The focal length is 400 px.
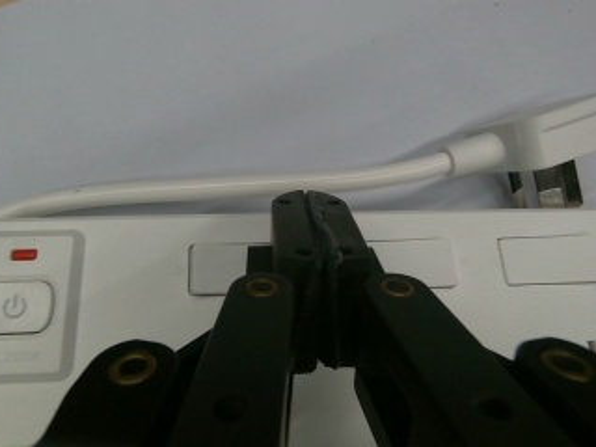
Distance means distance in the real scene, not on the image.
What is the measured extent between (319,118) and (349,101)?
0.01 m

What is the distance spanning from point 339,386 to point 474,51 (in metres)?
0.15

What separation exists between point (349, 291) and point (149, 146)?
10.1 centimetres

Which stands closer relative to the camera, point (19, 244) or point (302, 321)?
point (302, 321)

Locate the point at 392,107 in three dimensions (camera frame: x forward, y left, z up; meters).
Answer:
(0.159, -0.036, 0.045)

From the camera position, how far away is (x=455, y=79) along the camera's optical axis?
0.17 metres

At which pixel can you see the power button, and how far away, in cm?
(15, 306), 9.8 cm

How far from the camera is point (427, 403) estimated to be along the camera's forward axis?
0.05m

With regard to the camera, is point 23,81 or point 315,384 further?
point 23,81

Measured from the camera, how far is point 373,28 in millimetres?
170

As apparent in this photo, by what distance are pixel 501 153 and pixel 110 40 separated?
15.0cm

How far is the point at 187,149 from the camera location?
145mm

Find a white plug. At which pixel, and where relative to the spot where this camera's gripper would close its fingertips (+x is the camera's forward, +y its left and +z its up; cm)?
(563, 131), offset (0.9, -7.3, 3.4)

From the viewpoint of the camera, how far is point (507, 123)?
0.13 meters

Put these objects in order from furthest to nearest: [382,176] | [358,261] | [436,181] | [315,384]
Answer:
[436,181]
[382,176]
[315,384]
[358,261]

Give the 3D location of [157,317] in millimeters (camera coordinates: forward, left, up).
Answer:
(104, 37, -25)

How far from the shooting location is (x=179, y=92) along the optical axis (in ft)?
0.50

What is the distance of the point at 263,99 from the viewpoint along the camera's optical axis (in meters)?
0.15

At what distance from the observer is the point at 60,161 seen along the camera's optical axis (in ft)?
0.46
